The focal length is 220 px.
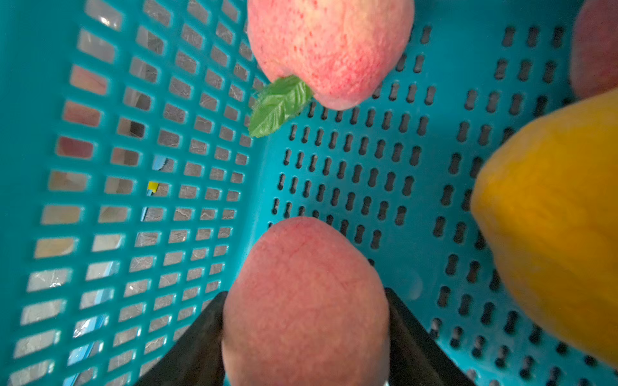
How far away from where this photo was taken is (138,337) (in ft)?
0.334

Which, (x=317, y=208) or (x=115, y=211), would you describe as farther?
(x=317, y=208)

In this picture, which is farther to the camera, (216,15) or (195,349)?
(216,15)

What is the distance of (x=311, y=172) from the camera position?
0.437 ft

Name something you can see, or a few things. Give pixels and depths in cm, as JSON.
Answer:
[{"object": "basket", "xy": [333, 168], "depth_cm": 12.9}, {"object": "yellow fruit", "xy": [551, 217], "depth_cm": 5.7}, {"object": "peach", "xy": [303, 267], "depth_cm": 7.5}, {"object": "green leaf", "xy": [280, 103], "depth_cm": 11.6}]

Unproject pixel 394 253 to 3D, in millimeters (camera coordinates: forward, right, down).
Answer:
(116, 48, 34)

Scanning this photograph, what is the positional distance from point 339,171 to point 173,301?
11.2 cm

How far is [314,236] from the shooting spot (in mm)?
86

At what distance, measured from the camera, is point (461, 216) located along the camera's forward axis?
106 mm

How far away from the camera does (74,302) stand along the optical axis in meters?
0.080

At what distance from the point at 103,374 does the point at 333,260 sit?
0.110 m

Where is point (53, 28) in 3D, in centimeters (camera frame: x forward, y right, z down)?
(6.3, -7.4, -4.3)

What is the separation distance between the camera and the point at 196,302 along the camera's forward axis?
12.5 centimetres

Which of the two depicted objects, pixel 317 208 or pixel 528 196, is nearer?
pixel 528 196

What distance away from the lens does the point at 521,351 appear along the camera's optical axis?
0.096 m

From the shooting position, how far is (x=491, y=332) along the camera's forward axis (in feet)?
0.328

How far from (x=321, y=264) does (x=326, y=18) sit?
79 mm

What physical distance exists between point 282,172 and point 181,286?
0.266ft
